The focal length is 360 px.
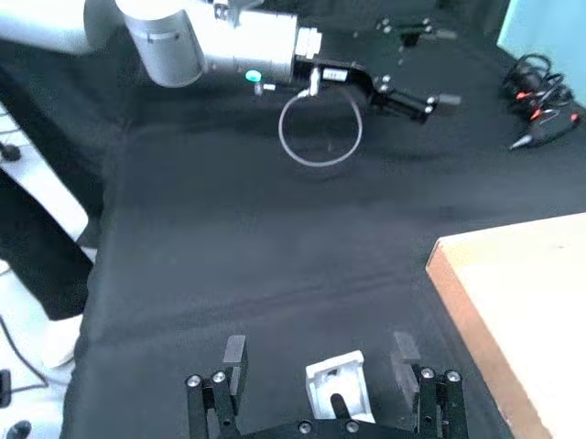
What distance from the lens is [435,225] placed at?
33.8 centimetres

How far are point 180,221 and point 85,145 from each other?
71.2cm

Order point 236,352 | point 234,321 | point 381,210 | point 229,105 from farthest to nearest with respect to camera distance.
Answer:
point 229,105 → point 381,210 → point 234,321 → point 236,352

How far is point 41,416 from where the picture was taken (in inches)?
26.73

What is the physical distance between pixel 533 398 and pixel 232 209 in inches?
10.62

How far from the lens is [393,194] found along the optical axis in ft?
1.198

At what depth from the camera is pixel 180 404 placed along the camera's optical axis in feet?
0.778

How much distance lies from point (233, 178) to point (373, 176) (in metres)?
0.147

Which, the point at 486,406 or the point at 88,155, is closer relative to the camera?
the point at 486,406

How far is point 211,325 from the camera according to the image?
27.4cm

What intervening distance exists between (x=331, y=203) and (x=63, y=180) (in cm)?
91.6

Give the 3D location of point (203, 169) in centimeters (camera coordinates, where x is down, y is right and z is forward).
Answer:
(-5.5, -9.6, 39.1)

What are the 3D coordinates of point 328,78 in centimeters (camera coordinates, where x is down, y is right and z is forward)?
(-12.6, 3.2, 31.8)

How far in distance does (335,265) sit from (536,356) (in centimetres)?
15.9

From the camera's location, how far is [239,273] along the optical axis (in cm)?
30.4

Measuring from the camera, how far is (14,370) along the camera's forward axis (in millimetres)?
967

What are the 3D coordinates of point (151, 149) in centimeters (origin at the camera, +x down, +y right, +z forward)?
(-8.2, -16.2, 41.4)

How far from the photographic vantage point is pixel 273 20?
0.304 m

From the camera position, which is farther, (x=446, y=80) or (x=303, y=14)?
(x=303, y=14)

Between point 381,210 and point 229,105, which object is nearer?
point 381,210

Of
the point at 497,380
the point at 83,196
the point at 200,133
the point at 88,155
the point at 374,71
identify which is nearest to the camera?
the point at 497,380

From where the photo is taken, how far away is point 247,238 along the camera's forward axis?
1.081 ft

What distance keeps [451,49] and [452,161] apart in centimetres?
29.2
